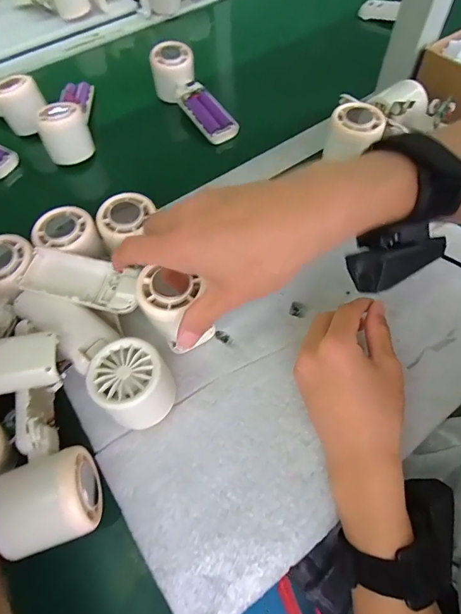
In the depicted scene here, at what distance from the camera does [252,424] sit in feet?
0.96

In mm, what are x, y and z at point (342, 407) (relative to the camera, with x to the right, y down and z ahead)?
(75, 67, 246)

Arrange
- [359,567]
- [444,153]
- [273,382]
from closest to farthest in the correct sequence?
[444,153] → [359,567] → [273,382]

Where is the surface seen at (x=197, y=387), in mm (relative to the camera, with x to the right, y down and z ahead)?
(-28, 67, 308)

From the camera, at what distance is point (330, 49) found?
0.67 m

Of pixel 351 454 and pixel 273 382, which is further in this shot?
pixel 273 382

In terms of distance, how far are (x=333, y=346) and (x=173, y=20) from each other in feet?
2.40

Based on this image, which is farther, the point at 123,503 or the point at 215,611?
the point at 123,503

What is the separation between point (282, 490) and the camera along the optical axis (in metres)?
0.27

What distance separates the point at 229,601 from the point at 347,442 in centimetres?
13.1

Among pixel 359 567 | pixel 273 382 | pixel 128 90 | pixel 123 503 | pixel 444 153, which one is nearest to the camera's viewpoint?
pixel 444 153

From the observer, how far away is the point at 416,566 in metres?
0.23

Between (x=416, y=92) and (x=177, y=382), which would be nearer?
(x=177, y=382)

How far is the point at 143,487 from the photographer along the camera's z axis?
271 mm

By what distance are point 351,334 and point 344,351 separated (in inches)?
0.66

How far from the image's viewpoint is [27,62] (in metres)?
0.59

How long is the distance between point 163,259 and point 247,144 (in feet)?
2.46

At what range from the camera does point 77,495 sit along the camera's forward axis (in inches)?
9.46

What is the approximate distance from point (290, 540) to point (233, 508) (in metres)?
0.04

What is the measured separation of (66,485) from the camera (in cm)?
24.0

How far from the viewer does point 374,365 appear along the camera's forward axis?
257mm

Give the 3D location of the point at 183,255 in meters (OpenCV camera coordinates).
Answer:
(-0.028, -0.031, 0.220)

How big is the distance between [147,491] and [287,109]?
2.619 feet
